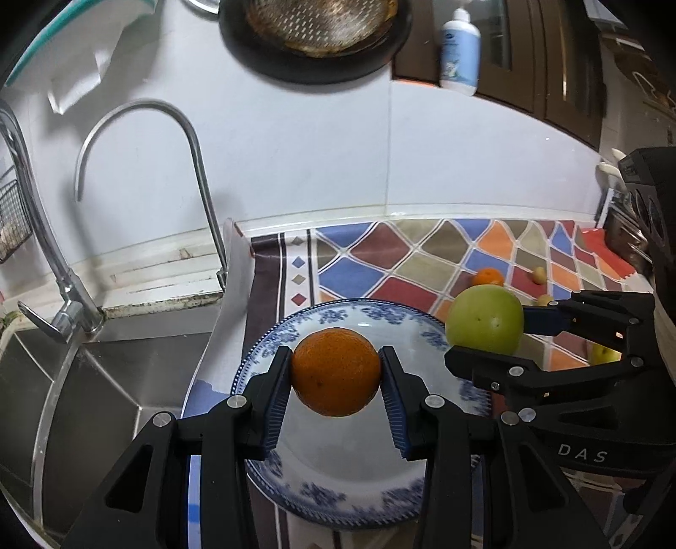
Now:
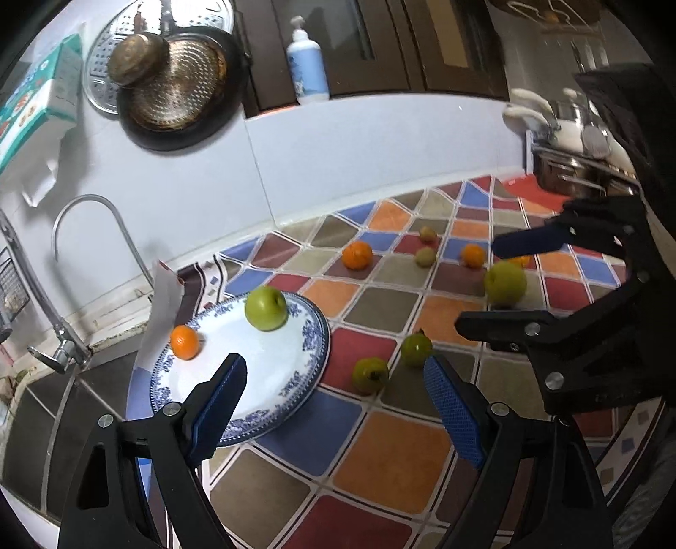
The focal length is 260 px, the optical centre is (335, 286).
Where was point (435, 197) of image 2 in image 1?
[535, 231]
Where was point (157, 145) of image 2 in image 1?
[270, 69]
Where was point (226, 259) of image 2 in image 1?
[323, 239]
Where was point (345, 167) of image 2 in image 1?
[471, 174]
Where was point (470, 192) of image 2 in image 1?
[559, 234]
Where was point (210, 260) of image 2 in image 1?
[302, 236]
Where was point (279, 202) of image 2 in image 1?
[398, 188]
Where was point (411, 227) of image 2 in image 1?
[517, 259]
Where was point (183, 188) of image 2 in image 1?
[287, 135]
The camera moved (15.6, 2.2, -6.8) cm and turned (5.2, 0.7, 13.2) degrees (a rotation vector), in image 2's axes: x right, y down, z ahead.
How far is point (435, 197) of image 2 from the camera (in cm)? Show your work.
Match in image 1: (535, 231)
Lens distortion: too large to triangulate
Estimated depth ≈ 47.9 cm
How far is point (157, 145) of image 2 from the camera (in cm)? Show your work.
Match in image 1: (270, 69)
Lens distortion: too large to triangulate
Estimated depth ≈ 29.7 cm
